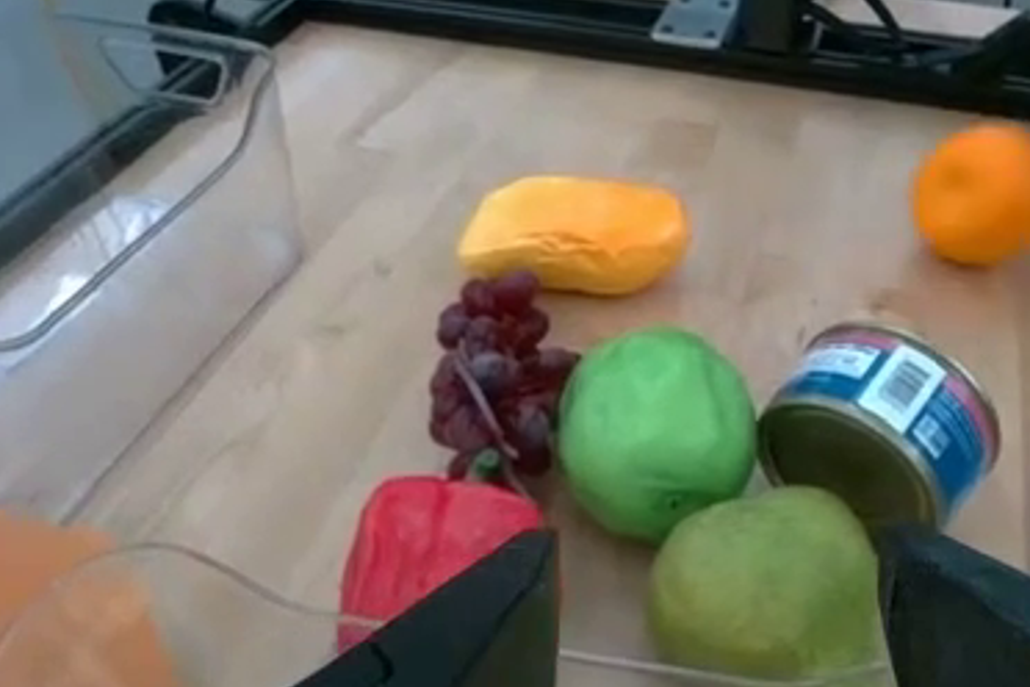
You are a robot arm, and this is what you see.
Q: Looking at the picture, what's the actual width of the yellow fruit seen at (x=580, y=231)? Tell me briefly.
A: That'd be about 0.057 m.
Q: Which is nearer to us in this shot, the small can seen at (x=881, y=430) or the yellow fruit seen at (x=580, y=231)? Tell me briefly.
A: That would be the small can.
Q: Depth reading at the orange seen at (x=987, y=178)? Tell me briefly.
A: Depth: 0.454 m.
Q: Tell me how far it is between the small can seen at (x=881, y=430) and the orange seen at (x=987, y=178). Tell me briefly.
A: I get 0.214 m.
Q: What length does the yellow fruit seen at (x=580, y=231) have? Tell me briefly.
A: Roughly 0.107 m.
